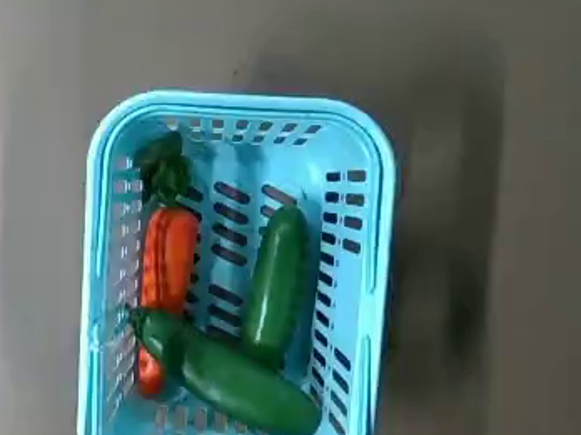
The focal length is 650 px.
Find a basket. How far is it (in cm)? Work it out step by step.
Pixel: (227, 104)
Edge pixels: (83, 293), (386, 309)
Size in pixels = √((386 - 83)² + (309 - 293)²) = 303 px
True size ≈ 20.0 cm
Depth = focal length × true size / size in pixels = 650 × 20.0 / 303 = 42.9 cm
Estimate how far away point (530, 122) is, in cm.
55.8
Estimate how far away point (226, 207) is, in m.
0.57
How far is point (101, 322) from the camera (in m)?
0.43
